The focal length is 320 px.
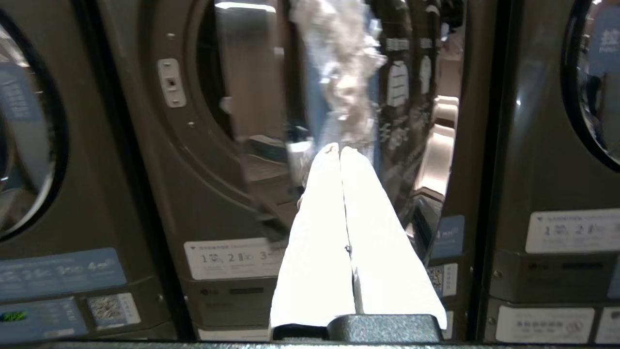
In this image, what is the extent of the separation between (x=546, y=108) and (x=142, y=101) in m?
0.69

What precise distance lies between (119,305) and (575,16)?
1.01 meters

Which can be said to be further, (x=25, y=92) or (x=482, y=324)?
(x=482, y=324)

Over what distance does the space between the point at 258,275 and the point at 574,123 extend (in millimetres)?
644

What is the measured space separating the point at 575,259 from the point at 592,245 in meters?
0.04

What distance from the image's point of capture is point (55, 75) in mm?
523

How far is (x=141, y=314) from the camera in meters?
0.72

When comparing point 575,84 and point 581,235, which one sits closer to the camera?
point 575,84

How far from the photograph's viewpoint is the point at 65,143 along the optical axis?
56.6 cm

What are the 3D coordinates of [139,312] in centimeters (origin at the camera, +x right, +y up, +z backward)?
(-38.3, -30.0, -71.6)

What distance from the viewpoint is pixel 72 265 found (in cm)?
65.6

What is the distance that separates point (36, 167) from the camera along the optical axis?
22.61 inches

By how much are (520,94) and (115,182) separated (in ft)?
2.50

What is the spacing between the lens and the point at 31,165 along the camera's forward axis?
57.2 centimetres

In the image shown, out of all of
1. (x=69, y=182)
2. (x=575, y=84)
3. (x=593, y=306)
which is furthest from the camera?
(x=593, y=306)

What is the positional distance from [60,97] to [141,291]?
422 millimetres

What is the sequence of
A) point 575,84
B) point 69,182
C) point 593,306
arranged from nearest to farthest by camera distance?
1. point 575,84
2. point 69,182
3. point 593,306

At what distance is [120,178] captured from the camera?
610mm

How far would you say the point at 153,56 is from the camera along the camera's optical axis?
52.1 cm

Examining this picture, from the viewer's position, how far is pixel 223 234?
2.038 feet

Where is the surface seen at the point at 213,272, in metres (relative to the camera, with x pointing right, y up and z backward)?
(-0.198, -0.190, -0.654)

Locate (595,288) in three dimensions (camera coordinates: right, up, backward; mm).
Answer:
(598, -227, -659)
